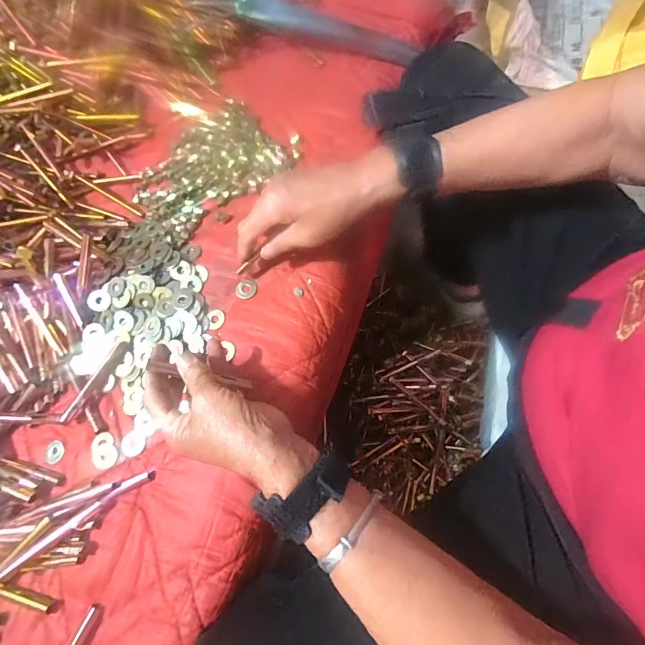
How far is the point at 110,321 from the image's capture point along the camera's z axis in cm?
41.5

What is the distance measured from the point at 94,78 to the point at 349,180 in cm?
41.7

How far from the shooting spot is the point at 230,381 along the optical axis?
34.9 cm

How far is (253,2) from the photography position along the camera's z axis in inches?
19.14

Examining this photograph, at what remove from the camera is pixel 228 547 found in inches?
13.19

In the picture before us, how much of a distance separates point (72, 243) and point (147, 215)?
0.282 ft

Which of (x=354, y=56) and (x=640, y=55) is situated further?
(x=640, y=55)

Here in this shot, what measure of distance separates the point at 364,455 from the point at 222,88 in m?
0.552

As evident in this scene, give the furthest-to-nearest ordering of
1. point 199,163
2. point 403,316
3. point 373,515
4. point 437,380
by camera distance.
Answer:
point 403,316
point 437,380
point 199,163
point 373,515

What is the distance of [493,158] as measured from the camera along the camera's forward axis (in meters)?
0.323

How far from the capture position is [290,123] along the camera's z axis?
0.510 m

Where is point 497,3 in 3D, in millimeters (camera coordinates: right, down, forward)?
(436, -795, 1001)

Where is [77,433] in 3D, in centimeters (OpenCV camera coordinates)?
(-23.8, 10.8, 39.1)

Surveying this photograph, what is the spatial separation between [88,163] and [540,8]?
1.261m

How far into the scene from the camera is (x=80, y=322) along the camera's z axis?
425mm

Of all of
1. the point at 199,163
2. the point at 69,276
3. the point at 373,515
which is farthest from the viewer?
the point at 199,163

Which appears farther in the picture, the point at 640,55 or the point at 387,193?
the point at 640,55

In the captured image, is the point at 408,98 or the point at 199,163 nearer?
the point at 408,98

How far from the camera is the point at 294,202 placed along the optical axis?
0.345 meters

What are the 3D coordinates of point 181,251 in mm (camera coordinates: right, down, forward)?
(-156, -79, 444)

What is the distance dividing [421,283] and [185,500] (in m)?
0.615

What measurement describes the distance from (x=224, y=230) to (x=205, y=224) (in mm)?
26

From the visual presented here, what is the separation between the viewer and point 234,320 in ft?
1.349
